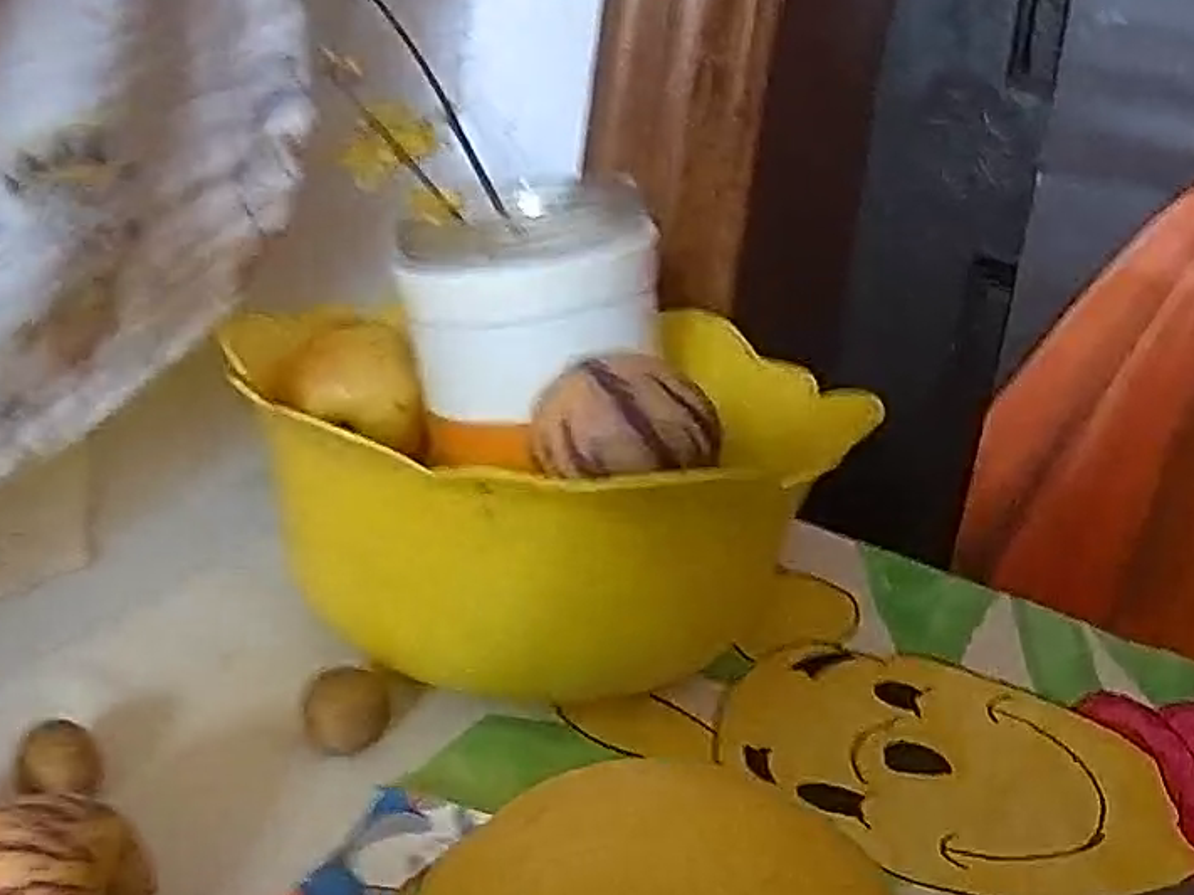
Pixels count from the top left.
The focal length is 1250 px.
Q: Compared with the spot now at the image centre, does the yellowish fruit seen at [358, 380] slip out of the picture earlier or later when the camera turns right?
A: earlier
Q: Suppose the striped melon seen at [627, 422] and the yellowish fruit seen at [358, 380] swapped positions. From the camera's view, which side of the striped melon seen at [627, 422] would the yellowish fruit seen at [358, 380] sit on, left or right?
A: right
